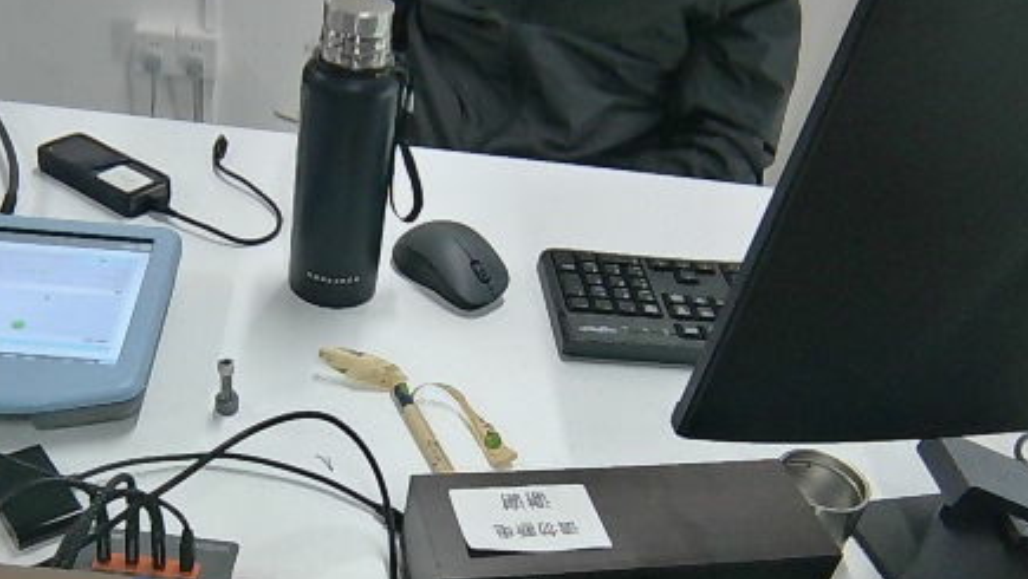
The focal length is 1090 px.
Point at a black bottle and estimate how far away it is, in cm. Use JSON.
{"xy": [348, 90], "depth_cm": 74.1}
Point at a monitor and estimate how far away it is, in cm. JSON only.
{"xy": [927, 291], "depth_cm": 49.5}
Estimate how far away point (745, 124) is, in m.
1.270
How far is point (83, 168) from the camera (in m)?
0.942
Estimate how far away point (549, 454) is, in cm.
73.9
